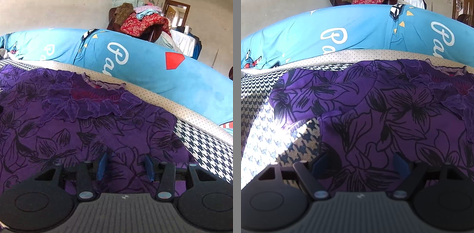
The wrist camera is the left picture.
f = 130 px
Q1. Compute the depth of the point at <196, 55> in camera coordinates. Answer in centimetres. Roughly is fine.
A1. 149 cm

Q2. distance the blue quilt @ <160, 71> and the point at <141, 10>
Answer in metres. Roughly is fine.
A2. 1.08 m

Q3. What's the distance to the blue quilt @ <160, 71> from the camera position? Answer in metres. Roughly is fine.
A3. 0.36 m

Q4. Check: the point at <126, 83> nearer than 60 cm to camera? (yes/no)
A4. Yes

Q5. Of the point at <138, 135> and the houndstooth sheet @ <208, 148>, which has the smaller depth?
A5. The point at <138, 135>

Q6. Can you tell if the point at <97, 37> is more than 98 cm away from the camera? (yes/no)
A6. No

